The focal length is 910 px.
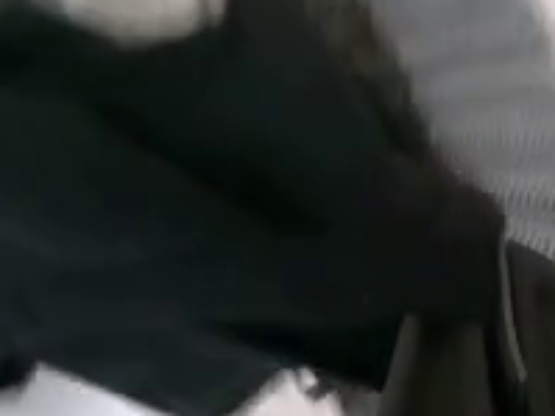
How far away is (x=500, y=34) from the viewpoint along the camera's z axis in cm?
57.9

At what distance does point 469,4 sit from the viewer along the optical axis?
0.583m

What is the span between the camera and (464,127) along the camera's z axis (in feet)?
2.153

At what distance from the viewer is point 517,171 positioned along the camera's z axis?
630mm

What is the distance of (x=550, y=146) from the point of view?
594mm

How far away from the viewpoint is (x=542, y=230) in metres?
0.614

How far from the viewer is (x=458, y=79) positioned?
632 millimetres
